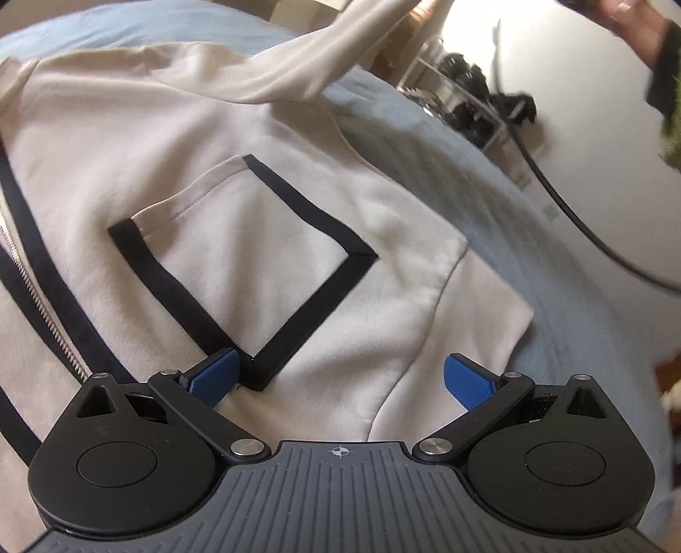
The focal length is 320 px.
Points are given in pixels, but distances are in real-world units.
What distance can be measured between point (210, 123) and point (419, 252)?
0.209 m

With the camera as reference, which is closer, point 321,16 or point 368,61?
point 321,16

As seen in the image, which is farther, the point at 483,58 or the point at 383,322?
the point at 483,58

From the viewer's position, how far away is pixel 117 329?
0.421 feet

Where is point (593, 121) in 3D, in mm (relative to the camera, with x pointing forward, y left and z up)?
(932, -1093, 691)

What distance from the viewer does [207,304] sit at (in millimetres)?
162

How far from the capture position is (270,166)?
240 millimetres

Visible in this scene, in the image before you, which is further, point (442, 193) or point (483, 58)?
point (483, 58)

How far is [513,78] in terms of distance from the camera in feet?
3.444

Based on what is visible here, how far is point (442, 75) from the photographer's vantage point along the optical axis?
111.6 cm

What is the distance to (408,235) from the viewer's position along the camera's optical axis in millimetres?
262

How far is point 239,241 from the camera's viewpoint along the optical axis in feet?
0.625

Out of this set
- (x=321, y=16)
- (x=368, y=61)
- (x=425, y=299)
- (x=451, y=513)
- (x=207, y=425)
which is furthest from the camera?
(x=368, y=61)

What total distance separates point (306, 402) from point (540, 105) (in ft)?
4.968

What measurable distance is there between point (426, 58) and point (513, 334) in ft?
4.484

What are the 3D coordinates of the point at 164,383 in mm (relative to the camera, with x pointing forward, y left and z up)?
(84, 54, -31)

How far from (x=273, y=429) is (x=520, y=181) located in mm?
1559

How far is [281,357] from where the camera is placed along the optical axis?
166mm

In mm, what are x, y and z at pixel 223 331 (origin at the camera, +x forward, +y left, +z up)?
(159, 62, -26)

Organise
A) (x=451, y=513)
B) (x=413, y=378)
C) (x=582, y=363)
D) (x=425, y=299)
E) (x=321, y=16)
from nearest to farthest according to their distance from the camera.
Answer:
(x=451, y=513)
(x=413, y=378)
(x=425, y=299)
(x=582, y=363)
(x=321, y=16)

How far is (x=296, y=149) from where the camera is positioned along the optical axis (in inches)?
10.42

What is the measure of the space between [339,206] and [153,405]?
20.1 cm

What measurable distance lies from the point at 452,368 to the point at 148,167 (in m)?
0.222
